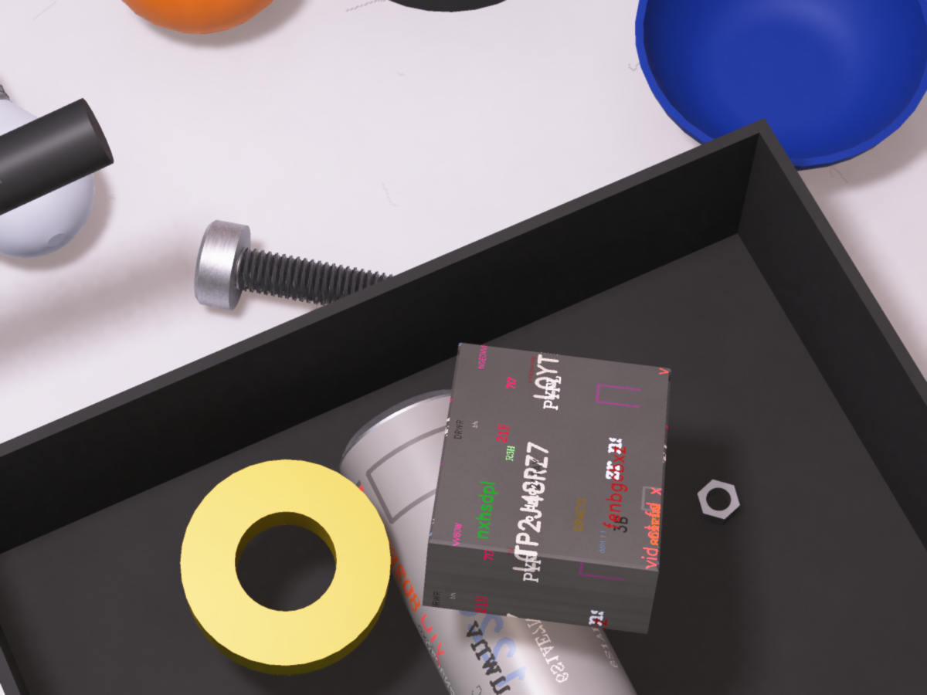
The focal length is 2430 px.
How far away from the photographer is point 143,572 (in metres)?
0.820

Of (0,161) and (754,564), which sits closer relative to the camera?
(0,161)

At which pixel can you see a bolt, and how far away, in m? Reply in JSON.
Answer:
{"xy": [266, 272], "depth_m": 0.848}

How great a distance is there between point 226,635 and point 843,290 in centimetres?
22.9

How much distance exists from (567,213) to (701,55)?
0.138 m

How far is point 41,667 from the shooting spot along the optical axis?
806 mm

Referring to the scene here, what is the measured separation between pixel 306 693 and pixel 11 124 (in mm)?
223

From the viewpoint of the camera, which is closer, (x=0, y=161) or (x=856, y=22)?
(x=0, y=161)

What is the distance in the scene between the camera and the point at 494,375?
2.497 ft

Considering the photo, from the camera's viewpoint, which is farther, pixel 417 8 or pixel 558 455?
pixel 417 8

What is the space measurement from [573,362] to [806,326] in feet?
0.375

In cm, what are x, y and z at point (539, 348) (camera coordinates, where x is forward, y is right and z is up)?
(85.5, 2.7, 0.0)

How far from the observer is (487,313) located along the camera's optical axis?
83.4 centimetres

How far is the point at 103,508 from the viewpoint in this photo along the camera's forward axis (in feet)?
2.719

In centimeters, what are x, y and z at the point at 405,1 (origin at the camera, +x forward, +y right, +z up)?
(91.5, -2.2, 13.0)

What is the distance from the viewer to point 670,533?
0.826 metres

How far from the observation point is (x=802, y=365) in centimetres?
85.2

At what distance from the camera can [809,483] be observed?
0.833m
